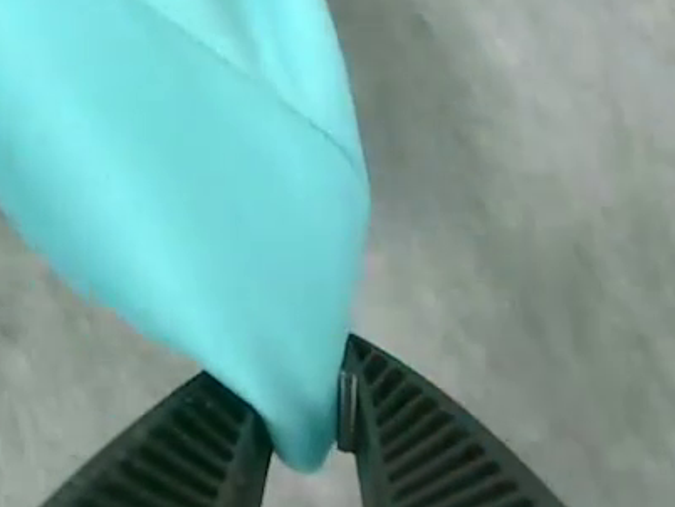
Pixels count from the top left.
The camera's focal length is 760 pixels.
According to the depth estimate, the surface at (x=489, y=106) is 26.1 cm from the camera.
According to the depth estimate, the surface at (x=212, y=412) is 11.1 cm from the camera.
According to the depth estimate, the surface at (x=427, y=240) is 26.3 cm from the camera.
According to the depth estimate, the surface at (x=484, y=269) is 26.8 cm from the camera.
